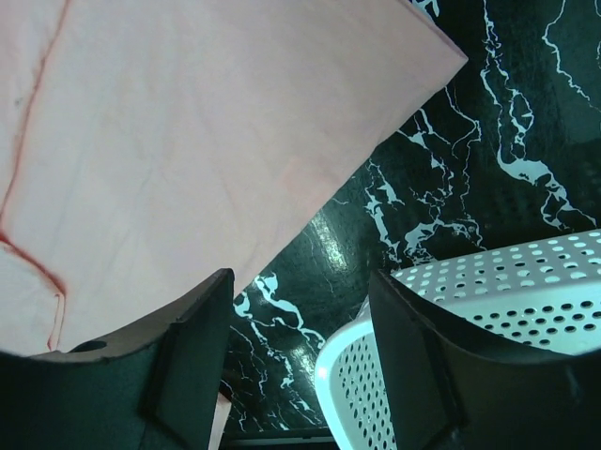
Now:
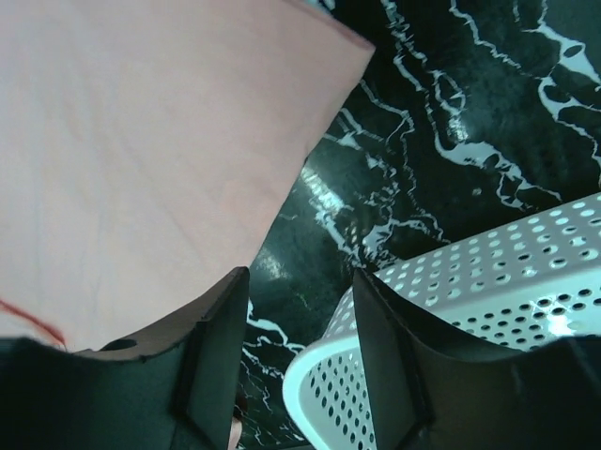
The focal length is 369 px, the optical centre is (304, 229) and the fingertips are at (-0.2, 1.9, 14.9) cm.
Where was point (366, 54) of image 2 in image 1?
[459, 61]
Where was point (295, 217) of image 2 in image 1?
[346, 202]
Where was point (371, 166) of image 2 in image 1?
[433, 166]
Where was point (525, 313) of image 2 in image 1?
[546, 315]
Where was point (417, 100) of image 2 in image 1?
[491, 113]
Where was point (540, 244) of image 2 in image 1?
[584, 257]
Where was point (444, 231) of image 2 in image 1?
[483, 238]
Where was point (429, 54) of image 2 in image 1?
[511, 74]
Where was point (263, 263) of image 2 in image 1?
[301, 243]
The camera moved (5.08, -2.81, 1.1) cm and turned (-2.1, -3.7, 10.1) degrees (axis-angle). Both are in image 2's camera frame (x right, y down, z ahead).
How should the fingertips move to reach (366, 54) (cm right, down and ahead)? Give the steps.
Same point in image 1: (459, 61)
Lens distortion: small
Without the rotation = (459, 61) rotated by (2.1, 3.7, -10.1) degrees = (456, 11)
Shift in x = 456 - 366 = 90 px
Pixels from centre = 456 - 304 = 152 px
Depth = (focal length * move right - pixels from centre * move ahead) / shift = (369 * 5.08 - 152 * 1.1) / 90 = (1874.52 - 167.2) / 90 = 1707.32 / 90 = 19.0 cm
Right of the camera = (x - centre x) * depth / focal length = (366 - 304) * 19.0 / 369 = 3.2 cm
Down from the camera = (y - centre y) * depth / focal length = (54 - 229) * 19.0 / 369 = -9.0 cm
From the fingertips = (right, down, depth) - fingertips = (3.2, -9.0, 19.0) - (-0.2, 1.9, 14.9) = (3.4, -10.9, 4.1) cm
If I closed now, would that point be between the fingertips? no
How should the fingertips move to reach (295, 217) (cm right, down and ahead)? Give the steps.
Same point in image 1: (346, 202)
Lens distortion: small
Without the rotation = (346, 202) rotated by (2.1, 3.7, -10.1) degrees = (364, 179)
Shift in x = 364 - 295 = 69 px
Pixels from centre = 364 - 304 = 60 px
Depth = (focal length * move right - pixels from centre * move ahead) / shift = (369 * 5.08 - 60 * 1.1) / 69 = (1874.52 - 66) / 69 = 1808.52 / 69 = 26.2 cm
Right of the camera = (x - centre x) * depth / focal length = (295 - 304) * 26.2 / 369 = -0.6 cm
Down from the camera = (y - centre y) * depth / focal length = (217 - 229) * 26.2 / 369 = -0.9 cm
From the fingertips = (right, down, depth) - fingertips = (-0.6, -0.9, 26.2) - (-0.2, 1.9, 14.9) = (-0.4, -2.8, 11.3) cm
If I closed now, would that point be between the fingertips? no
